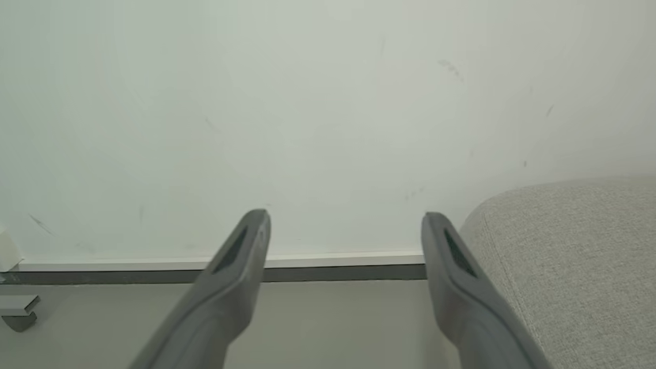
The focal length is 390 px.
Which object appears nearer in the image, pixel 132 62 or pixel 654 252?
pixel 654 252

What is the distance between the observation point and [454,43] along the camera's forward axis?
0.60 meters

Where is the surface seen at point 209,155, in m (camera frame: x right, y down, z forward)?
(-0.229, -0.055, 0.757)

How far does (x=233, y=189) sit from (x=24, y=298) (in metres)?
0.51

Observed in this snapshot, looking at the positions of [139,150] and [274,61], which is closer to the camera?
[274,61]

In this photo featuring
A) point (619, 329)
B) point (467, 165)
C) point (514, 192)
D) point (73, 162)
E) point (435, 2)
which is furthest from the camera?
point (73, 162)

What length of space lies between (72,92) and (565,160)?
909 millimetres

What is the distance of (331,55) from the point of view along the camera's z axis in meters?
0.64

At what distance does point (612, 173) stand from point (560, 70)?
0.22 m

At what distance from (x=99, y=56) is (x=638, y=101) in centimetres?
91.9

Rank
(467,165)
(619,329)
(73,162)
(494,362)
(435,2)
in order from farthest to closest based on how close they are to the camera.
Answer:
(73,162), (467,165), (435,2), (619,329), (494,362)

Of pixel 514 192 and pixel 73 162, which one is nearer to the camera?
pixel 514 192

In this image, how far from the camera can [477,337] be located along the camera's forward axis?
0.07 metres

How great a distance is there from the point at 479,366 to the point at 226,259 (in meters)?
0.06

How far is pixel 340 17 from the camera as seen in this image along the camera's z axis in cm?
61.1

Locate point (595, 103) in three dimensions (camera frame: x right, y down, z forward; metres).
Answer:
(0.438, -0.134, 0.604)

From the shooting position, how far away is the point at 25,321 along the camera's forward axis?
0.84m

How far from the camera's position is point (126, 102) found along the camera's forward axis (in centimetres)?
73.3

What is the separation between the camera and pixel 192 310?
0.08m

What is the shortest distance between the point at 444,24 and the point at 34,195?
0.91m

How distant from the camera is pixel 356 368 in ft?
2.12

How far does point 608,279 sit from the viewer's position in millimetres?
276

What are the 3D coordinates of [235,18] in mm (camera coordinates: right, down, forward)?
(-150, -267, 637)
